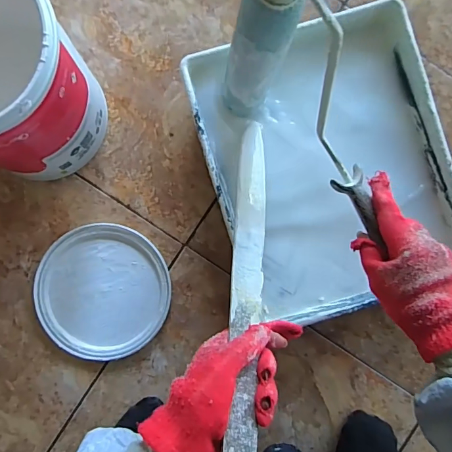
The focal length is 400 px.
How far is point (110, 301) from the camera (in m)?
0.531
